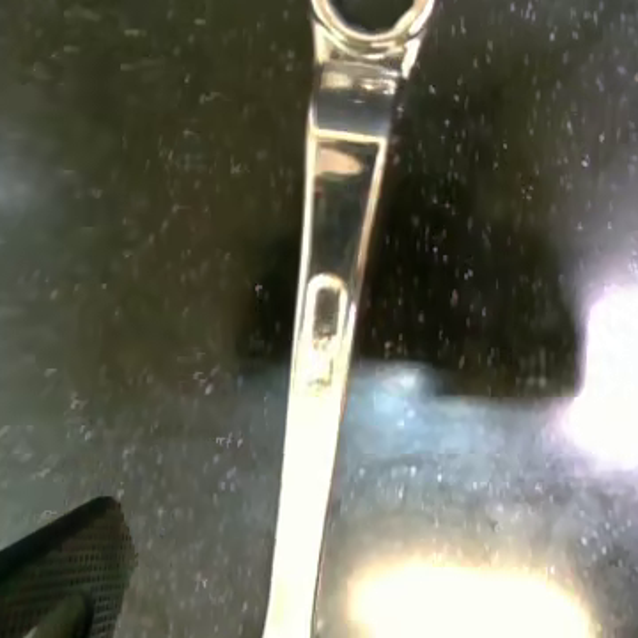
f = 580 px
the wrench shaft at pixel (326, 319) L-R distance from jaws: 17 mm to the left
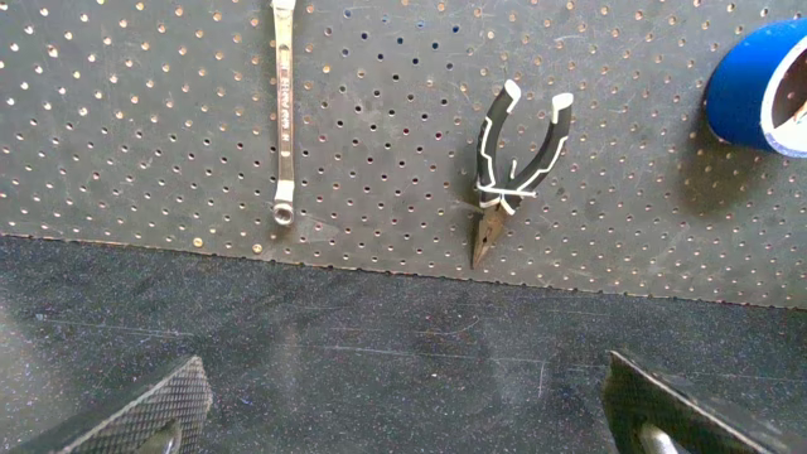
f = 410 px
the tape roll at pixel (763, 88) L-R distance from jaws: 233 mm to the right
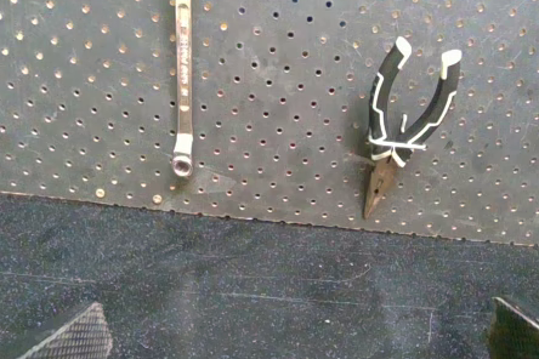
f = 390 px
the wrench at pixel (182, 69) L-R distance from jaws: 98 mm to the left
